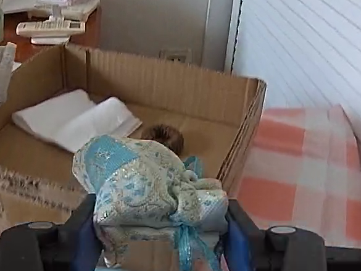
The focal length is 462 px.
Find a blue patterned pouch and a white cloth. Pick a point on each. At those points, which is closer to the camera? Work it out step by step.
Blue patterned pouch: at (142, 188), depth: about 13.2 cm
White cloth: at (75, 119), depth: about 47.6 cm
Compare the depths: 13.2 < 47.6
Closer: blue patterned pouch
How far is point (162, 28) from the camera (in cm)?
118.5
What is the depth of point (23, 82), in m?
0.495
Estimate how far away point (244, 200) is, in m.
0.425
